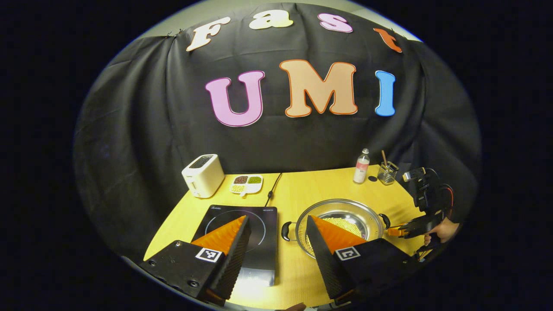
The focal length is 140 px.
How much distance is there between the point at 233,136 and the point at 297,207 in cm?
47.6

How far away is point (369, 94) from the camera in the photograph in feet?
1.589

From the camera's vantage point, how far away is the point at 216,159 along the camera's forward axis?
665 millimetres

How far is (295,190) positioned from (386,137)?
24.15 inches

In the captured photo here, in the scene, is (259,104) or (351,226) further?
(259,104)

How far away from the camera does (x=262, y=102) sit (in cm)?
56.5

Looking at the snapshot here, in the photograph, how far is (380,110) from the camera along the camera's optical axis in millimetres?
514

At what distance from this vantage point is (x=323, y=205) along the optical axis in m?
0.397

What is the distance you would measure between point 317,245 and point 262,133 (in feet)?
1.965

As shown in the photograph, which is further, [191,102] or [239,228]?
[191,102]

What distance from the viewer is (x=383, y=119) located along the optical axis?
1.778 ft

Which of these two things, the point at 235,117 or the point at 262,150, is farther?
the point at 262,150

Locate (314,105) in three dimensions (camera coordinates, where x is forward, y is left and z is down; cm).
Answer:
(54.6, -16.5, -26.2)

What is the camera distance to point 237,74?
19.73 inches

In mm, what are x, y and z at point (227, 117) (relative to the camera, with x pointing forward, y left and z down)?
(609, 234, -226)

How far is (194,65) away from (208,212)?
79.3 centimetres

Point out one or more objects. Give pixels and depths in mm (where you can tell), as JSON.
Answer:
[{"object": "black cable", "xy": [271, 192]}, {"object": "steel pot", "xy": [345, 211], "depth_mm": 390}, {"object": "black induction cooktop", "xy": [259, 246], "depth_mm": 301}, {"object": "white toaster", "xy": [203, 175], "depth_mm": 541}]

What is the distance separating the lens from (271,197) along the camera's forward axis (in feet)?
1.870
